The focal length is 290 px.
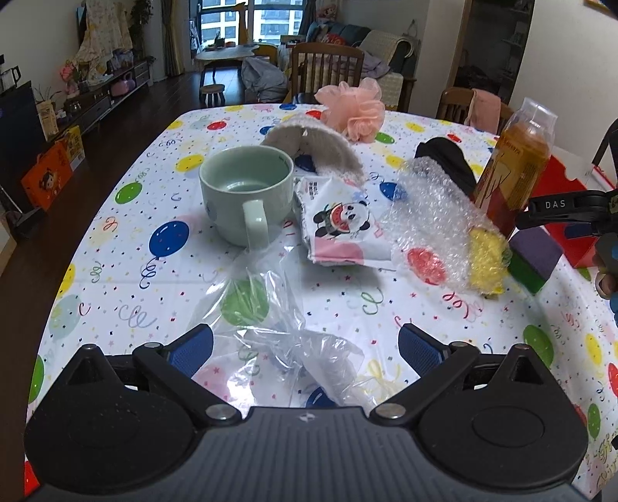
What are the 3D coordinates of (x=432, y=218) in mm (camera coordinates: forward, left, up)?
(327, -155, 47)

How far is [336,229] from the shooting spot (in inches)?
10.43

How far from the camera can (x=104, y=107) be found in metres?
2.182

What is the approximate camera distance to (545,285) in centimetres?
26.9

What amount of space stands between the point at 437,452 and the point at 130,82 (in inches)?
158.98

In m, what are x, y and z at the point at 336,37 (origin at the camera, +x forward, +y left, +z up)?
(2.455, -0.333, 2.383)

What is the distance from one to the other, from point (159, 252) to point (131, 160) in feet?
6.557

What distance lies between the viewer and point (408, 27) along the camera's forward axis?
160.3cm

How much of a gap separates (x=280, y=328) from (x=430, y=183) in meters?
0.264

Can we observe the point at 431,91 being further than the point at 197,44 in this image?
No

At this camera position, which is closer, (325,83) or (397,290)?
(397,290)

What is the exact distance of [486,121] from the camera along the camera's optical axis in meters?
0.962

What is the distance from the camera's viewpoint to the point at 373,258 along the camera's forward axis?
0.243 m

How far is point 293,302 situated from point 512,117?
299 mm

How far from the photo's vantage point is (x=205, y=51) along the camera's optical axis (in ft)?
9.205

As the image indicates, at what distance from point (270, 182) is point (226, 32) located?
482.7 cm

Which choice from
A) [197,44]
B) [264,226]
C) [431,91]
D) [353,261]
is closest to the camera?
[264,226]

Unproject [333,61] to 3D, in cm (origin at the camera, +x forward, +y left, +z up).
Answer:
(149.8, -17.5, 122.2)

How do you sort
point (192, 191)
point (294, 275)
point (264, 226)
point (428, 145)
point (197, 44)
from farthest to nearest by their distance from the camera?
point (197, 44), point (428, 145), point (192, 191), point (294, 275), point (264, 226)

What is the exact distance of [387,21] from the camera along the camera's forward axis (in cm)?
188.4

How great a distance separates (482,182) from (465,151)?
262 millimetres

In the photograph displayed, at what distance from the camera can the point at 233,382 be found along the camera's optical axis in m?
0.189

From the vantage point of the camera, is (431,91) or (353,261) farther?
(431,91)
